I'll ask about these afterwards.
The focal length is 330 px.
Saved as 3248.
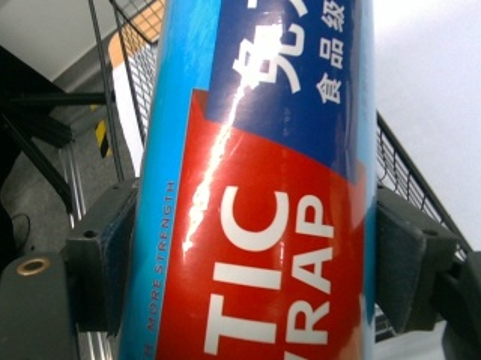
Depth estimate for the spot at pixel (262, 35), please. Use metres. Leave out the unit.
0.067

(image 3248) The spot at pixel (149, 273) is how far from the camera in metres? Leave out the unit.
0.065

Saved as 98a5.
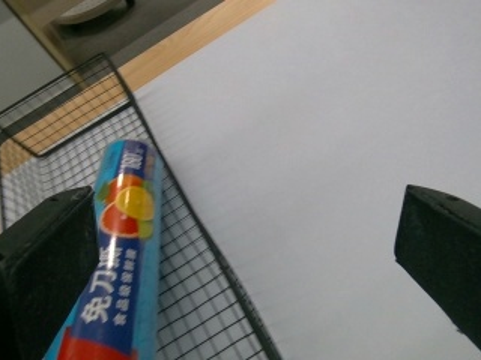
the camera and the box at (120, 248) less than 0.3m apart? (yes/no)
Yes

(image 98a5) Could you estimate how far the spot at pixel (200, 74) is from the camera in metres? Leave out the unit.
0.398

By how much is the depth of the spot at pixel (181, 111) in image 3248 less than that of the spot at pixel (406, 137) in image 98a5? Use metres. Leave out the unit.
0.232

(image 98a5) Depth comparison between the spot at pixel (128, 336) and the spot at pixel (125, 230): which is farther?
spot at pixel (125, 230)

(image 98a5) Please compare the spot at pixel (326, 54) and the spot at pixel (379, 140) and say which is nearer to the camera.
spot at pixel (379, 140)

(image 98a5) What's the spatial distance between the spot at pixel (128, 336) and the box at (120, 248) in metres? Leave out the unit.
0.056

